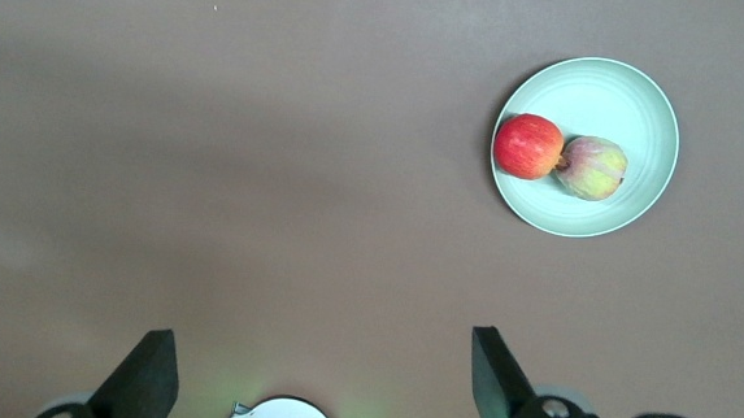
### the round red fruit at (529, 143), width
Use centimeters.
about 7.5 cm

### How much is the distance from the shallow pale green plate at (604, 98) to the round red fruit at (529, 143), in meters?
about 0.134 m

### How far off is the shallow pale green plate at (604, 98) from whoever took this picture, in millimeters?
about 621 mm

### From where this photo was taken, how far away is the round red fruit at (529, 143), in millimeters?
about 573 mm

